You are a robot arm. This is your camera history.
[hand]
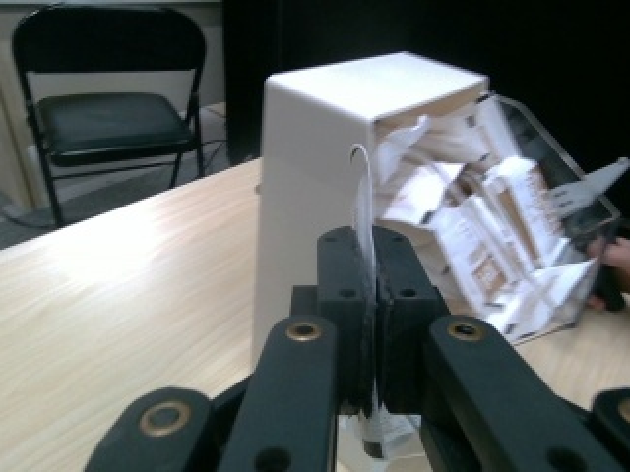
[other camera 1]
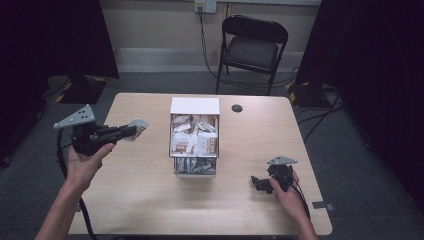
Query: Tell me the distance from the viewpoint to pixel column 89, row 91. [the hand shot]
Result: 153.6 centimetres.
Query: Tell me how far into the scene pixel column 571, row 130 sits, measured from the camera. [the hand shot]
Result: 88.6 centimetres.
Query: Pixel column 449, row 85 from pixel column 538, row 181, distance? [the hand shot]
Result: 8.1 centimetres.
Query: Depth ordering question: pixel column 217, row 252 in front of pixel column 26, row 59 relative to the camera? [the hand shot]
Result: Yes.
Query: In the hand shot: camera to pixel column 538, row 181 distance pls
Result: 25.9 centimetres.
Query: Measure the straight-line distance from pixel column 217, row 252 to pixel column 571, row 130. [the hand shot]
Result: 80.0 centimetres.
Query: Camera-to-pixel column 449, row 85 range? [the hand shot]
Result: 24.6 centimetres.
